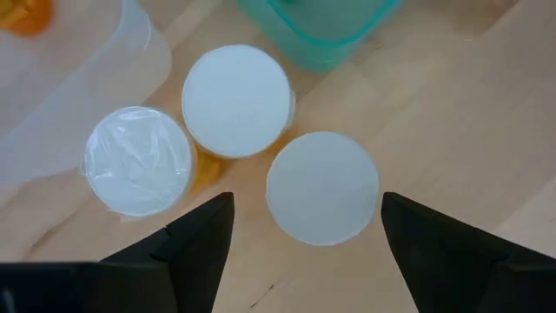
Question: Suppose a toss meant for the white cap at (323, 175) hit the orange bottle at (26, 14) instead. Did it go wide to the right or left of the target, as seen by the camera?
1: right
2: left
Answer: 2

Question: To crop away whatever lies beyond the orange bottle at (26, 14), on the side opposite the white cap at (323, 175), which edge of the image would you trim, right or left?
1: left
2: right
Answer: 1

Question: If the camera's view of one object were obstructed by the other after lining them up, which would be doing the obstructing, the orange bottle at (26, 14) or the white cap at (323, 175)?
1: the white cap
2: the orange bottle
Answer: 1

